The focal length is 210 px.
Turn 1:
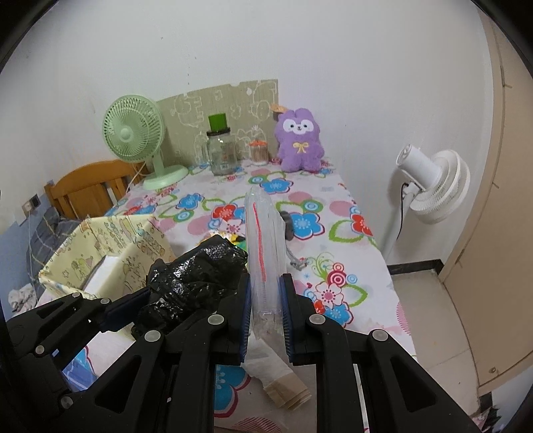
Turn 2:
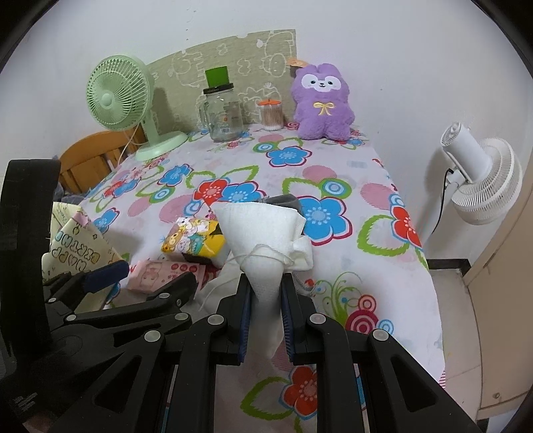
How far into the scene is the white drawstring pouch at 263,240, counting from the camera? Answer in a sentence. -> From where the picture was taken, the white drawstring pouch at 263,240 is about 11.5 centimeters away.
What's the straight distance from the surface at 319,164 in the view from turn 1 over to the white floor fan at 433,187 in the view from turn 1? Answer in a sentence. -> Measured point to point, the surface at 319,164 in the view from turn 1 and the white floor fan at 433,187 in the view from turn 1 are 40.4 centimeters apart.
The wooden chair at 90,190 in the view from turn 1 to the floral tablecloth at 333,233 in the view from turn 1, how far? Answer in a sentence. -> Going straight from the wooden chair at 90,190 in the view from turn 1 to the floral tablecloth at 333,233 in the view from turn 1 covers 112.7 centimeters.
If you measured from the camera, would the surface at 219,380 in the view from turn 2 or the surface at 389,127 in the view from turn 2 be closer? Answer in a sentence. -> Of the surface at 219,380 in the view from turn 2 and the surface at 389,127 in the view from turn 2, the lower depth value goes to the surface at 219,380 in the view from turn 2.
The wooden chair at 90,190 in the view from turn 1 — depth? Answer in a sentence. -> The camera is separated from the wooden chair at 90,190 in the view from turn 1 by 76.7 centimeters.
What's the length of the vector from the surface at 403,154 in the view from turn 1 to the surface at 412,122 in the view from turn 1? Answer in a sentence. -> A string stretched from the surface at 403,154 in the view from turn 1 to the surface at 412,122 in the view from turn 1 would measure 18.9 centimeters.
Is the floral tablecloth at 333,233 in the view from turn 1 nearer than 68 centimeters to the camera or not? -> Yes
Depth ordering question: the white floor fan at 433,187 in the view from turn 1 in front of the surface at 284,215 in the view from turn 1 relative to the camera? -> No
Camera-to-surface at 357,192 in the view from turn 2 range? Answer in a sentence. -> The z-distance from the camera to the surface at 357,192 in the view from turn 2 is 26.2 centimeters.
